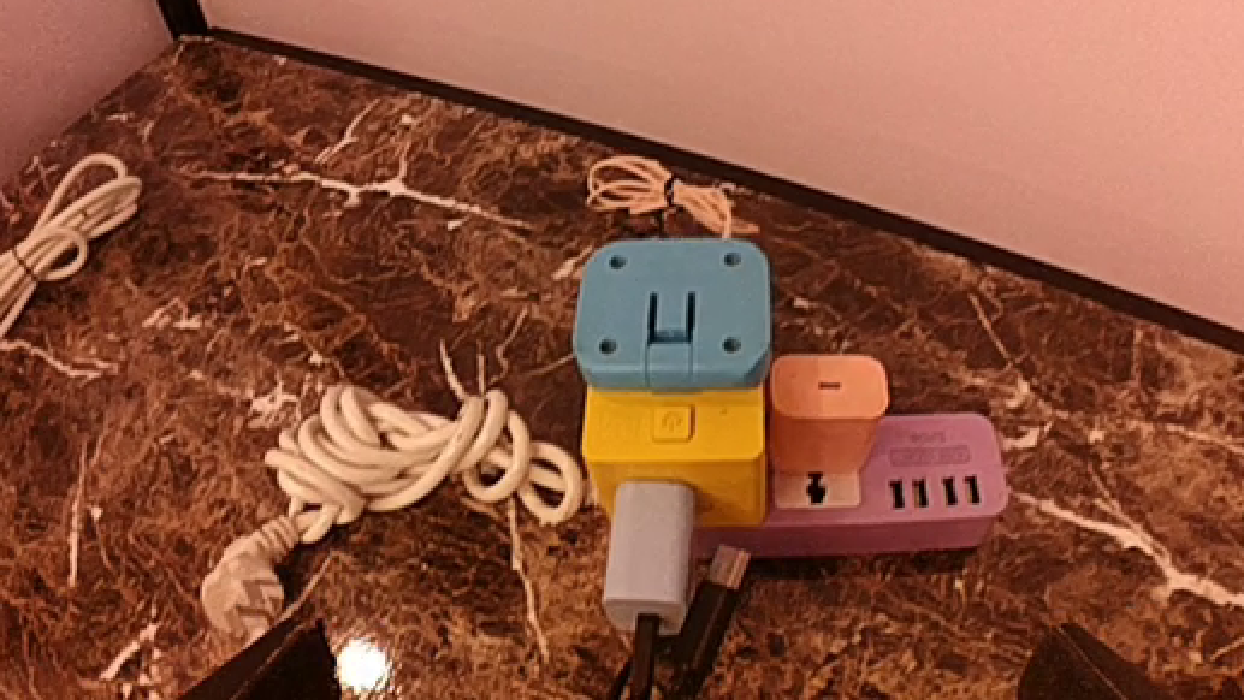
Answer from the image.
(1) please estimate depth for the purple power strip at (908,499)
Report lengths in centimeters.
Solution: 30.5 centimeters
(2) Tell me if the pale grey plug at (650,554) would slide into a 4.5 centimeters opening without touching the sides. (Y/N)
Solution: Y
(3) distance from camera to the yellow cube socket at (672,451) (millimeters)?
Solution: 258 millimeters
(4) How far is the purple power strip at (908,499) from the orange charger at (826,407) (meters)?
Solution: 0.058 meters
